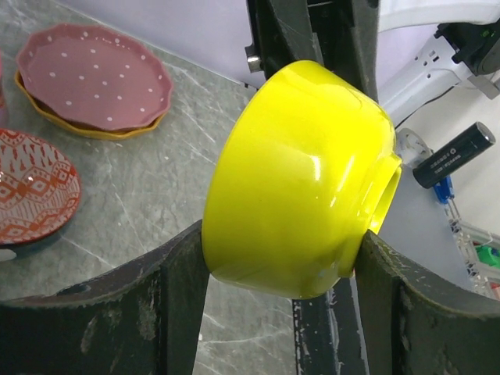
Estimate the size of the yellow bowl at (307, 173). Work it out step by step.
Physical span ~ 8.9 cm
Opposite edges: (256, 289), (348, 84)
Span in the image = sqrt((348 - 256)**2 + (289 - 84)**2) = 225 px
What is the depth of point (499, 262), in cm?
92.3
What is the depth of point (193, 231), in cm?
12.6
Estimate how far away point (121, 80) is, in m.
0.52
